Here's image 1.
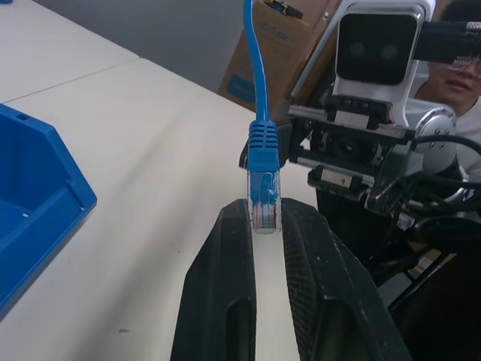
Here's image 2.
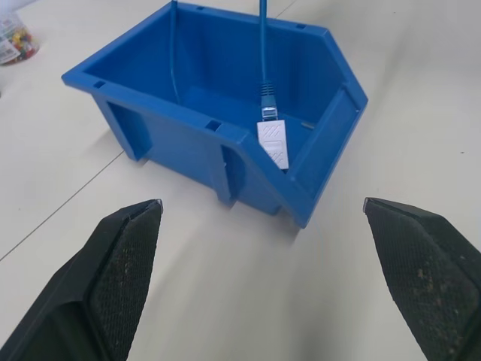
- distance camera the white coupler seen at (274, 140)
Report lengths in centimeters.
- 20.2 cm
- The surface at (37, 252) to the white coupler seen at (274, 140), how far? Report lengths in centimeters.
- 18.9 cm
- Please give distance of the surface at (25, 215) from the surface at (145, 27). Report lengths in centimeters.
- 17.4 cm
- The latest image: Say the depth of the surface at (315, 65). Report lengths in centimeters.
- 20.9 cm
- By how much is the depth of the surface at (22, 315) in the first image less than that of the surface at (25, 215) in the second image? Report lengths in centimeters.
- 5.7 cm
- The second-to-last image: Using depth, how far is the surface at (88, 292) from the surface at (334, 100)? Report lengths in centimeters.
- 21.0 cm
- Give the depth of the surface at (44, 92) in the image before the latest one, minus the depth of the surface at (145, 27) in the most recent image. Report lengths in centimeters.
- 13.8 cm
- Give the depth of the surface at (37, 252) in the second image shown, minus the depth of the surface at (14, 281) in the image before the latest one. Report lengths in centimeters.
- 5.6 cm
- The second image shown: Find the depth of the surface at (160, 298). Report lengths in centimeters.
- 18.4 cm
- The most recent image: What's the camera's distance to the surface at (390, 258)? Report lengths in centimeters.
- 8.6 cm
